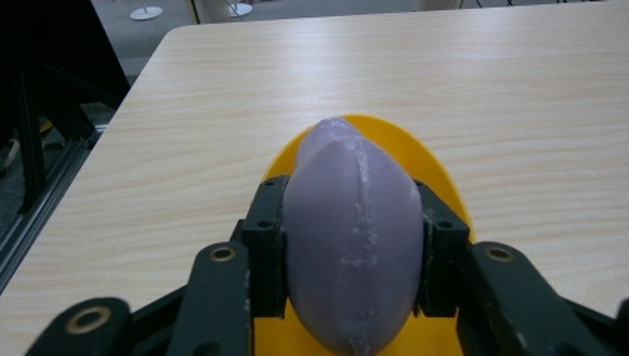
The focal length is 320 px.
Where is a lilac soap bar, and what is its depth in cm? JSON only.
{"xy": [352, 202], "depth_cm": 6.6}
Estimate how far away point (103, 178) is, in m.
0.206
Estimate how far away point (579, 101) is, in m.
0.252
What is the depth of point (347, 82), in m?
0.281
